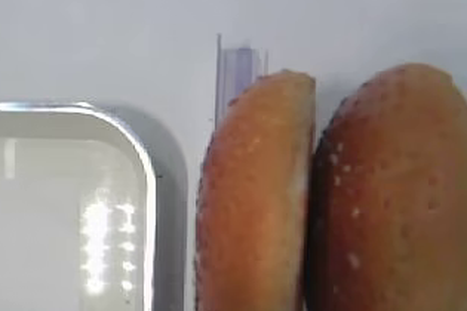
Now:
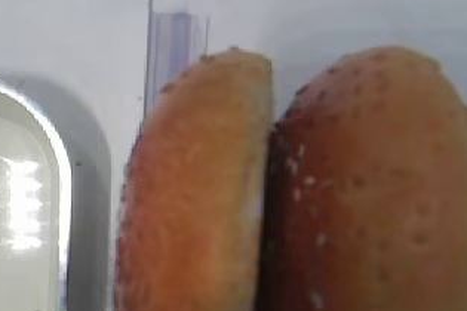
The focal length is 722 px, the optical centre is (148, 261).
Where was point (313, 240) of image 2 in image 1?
[350, 213]
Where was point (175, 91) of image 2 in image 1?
[239, 102]
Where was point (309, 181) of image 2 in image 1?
[346, 169]
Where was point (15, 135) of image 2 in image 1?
[108, 154]
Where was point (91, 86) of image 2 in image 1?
[170, 111]
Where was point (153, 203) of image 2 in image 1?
[223, 185]
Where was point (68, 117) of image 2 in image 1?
[152, 138]
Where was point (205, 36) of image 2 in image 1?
[264, 65]
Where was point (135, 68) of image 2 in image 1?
[207, 95]
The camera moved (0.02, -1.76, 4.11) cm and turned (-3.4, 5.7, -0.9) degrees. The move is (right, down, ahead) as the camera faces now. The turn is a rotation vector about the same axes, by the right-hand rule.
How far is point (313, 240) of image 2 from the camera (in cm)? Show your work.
Same point in image 1: (350, 213)
Lens distortion: small
Without the rotation = (350, 213) rotated by (3.4, -5.7, 0.9) degrees = (276, 174)
Disparity in y = 174 - 240 = -66 px
Pixels from centre = 174 - 261 = -87 px
Depth = (focal length · move down - pixels from centre · move ahead) / disparity = (722 · (-1.76) - (-87) · 4.11) / (-66) = (-1270.72 - (-357.57)) / (-66) = -913.15 / (-66) = 13.8 cm
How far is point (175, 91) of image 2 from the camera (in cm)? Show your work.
Same point in image 1: (239, 102)
Lens distortion: small
Without the rotation = (239, 102) rotated by (3.4, -5.7, 0.9) degrees = (170, 59)
Disparity in y = 59 - 91 = -32 px
Pixels from centre = 59 - 261 = -202 px
Depth = (focal length · move down - pixels from centre · move ahead) / disparity = (722 · (-1.76) - (-202) · 4.11) / (-32) = (-1270.72 - (-830.22)) / (-32) = -440.5 / (-32) = 13.8 cm
